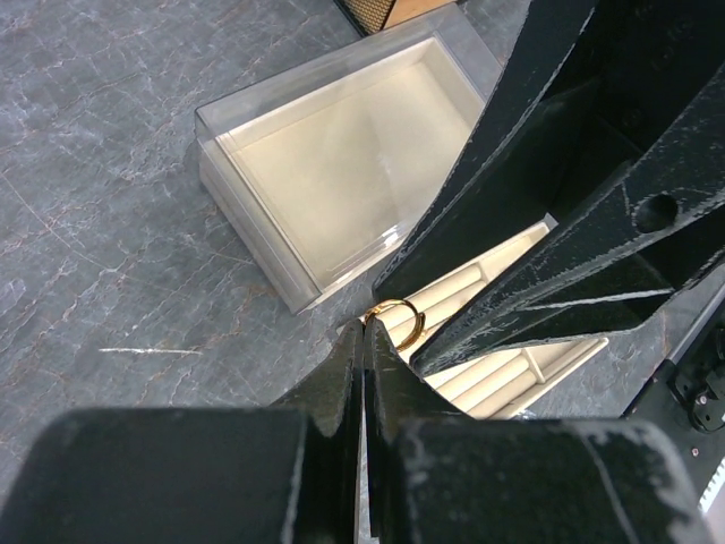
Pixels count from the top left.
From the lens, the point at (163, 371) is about 32 centimeters away.
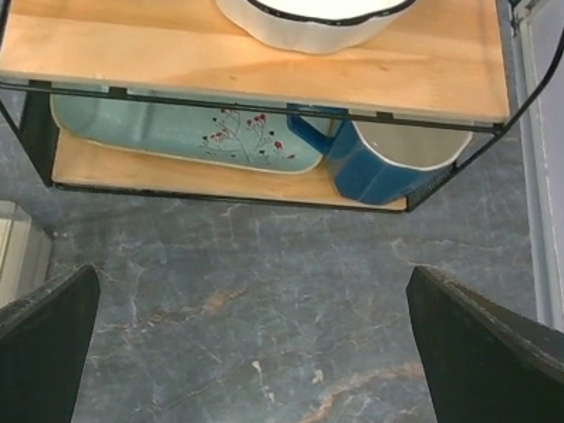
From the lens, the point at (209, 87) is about 30 centimeters away.
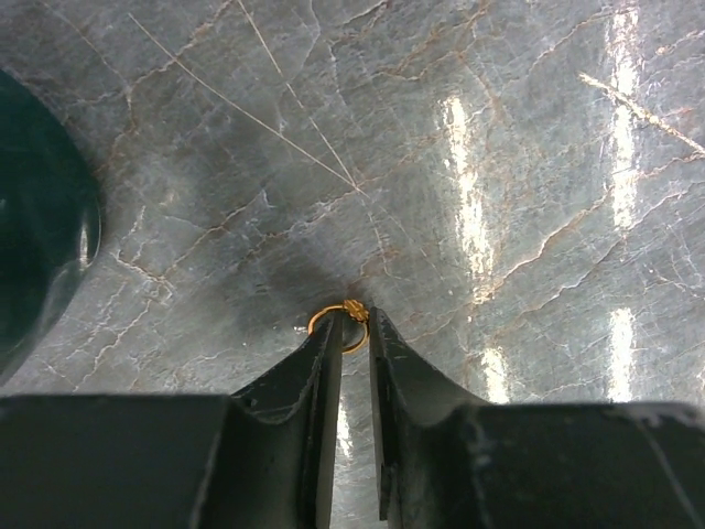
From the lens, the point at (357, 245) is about 14 centimeters away.
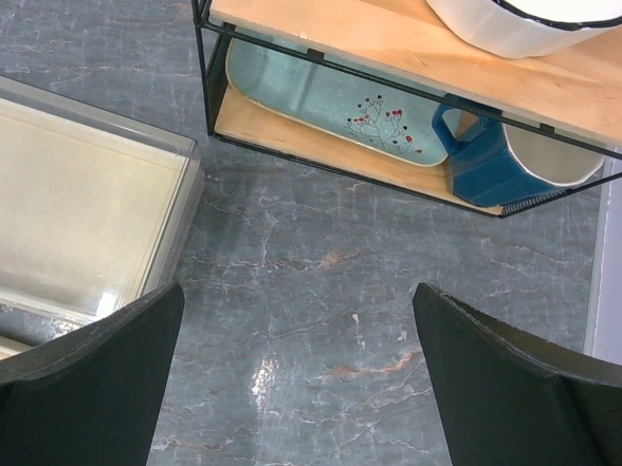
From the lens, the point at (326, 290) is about 38 centimeters away.
